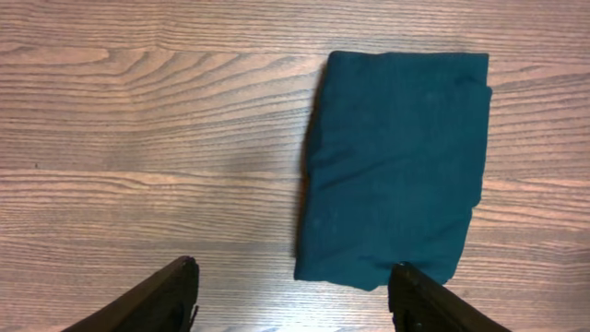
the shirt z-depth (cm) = 27.4
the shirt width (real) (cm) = 16.8
